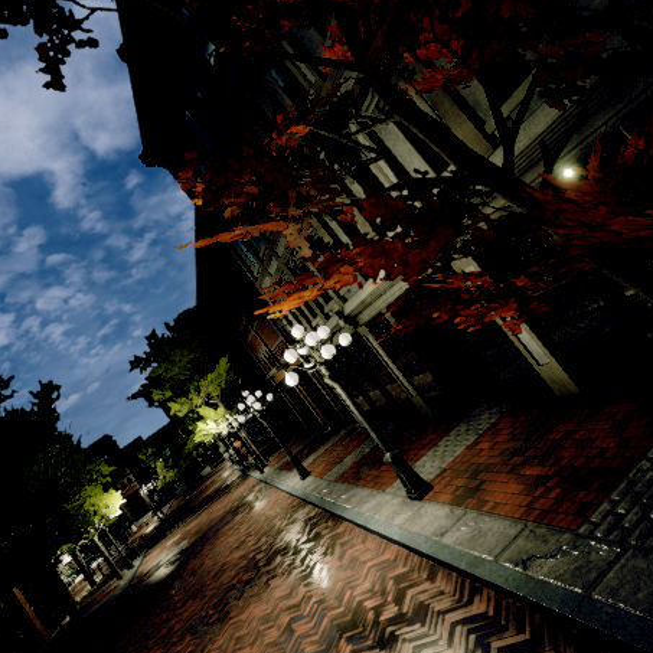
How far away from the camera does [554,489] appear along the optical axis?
5893 mm

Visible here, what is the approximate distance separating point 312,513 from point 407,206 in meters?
10.7

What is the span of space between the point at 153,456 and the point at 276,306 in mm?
31731

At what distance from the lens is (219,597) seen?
10.6 meters

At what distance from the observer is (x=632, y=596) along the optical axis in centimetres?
383

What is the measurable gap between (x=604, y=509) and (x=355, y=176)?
277 inches

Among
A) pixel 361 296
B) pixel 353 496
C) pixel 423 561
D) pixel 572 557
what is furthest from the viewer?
pixel 361 296

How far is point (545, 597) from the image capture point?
14.2 feet

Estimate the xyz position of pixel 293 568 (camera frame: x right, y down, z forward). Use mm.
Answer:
(-713, 4978, 9299)

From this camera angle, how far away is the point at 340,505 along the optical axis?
10.5 metres

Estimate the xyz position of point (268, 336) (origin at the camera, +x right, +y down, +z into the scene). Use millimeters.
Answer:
(-3226, 569, 24805)

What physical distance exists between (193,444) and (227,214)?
59841 mm

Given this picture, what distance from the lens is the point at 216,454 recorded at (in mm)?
66402

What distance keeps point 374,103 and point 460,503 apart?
6.46 meters

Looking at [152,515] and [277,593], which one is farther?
[152,515]

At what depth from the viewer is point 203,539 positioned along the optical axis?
735 inches

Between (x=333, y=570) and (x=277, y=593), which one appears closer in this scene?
(x=333, y=570)

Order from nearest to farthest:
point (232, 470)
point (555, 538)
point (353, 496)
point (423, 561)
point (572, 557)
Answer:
1. point (572, 557)
2. point (555, 538)
3. point (423, 561)
4. point (353, 496)
5. point (232, 470)

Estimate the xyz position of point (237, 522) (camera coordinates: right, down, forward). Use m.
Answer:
(-3.52, 7.62, 17.40)

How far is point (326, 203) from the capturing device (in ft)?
10.4

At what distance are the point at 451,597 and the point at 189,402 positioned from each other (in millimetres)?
23868

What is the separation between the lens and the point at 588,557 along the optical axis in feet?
14.7

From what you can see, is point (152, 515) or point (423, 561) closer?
point (423, 561)
